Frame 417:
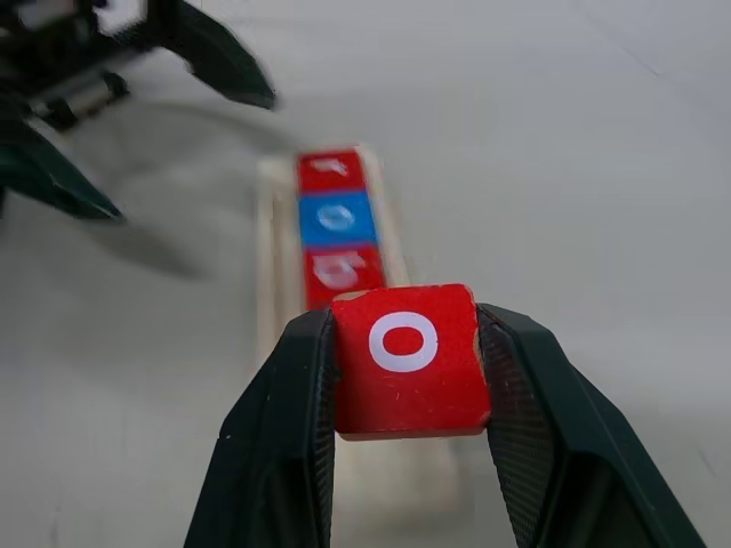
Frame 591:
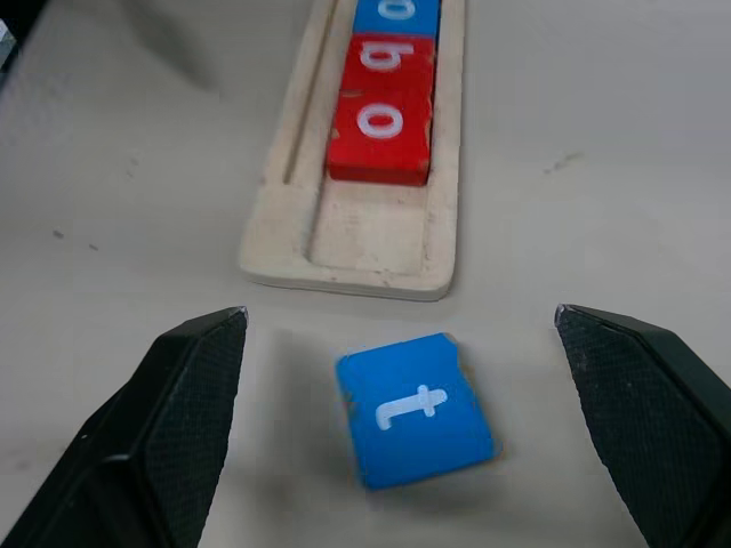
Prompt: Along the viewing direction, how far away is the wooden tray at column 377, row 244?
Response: 13.0 centimetres

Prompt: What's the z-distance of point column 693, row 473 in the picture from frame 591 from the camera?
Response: 6.1 centimetres

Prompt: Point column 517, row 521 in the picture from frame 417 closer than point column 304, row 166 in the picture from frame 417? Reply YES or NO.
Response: YES

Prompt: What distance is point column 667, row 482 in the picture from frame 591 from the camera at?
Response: 6.5 centimetres

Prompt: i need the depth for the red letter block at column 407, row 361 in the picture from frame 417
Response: 8.9 centimetres

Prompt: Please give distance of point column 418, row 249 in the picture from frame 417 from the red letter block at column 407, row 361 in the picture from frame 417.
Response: 11.0 centimetres

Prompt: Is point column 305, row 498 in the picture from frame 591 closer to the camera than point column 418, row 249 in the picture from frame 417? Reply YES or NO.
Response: YES

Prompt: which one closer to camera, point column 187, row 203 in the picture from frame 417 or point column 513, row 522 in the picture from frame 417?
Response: Point column 513, row 522 in the picture from frame 417

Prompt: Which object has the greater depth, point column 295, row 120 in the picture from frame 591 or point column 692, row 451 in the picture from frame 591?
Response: Point column 295, row 120 in the picture from frame 591

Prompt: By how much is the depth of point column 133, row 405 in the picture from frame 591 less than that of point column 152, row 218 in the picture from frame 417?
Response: 14.7 centimetres

